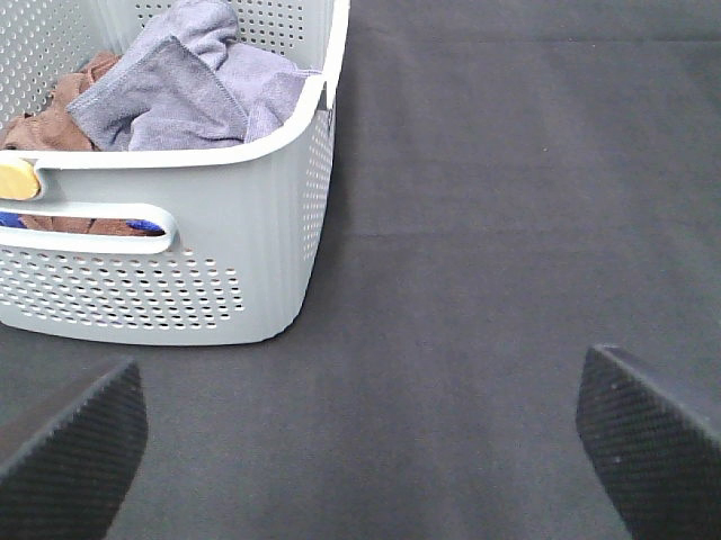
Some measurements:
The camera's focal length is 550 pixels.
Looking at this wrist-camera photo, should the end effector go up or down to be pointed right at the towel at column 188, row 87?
up
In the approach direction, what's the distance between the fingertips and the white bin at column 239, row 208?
around 170 millimetres
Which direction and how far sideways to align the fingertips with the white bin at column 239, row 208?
left: 58 millimetres
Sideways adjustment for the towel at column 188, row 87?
left: 126 millimetres
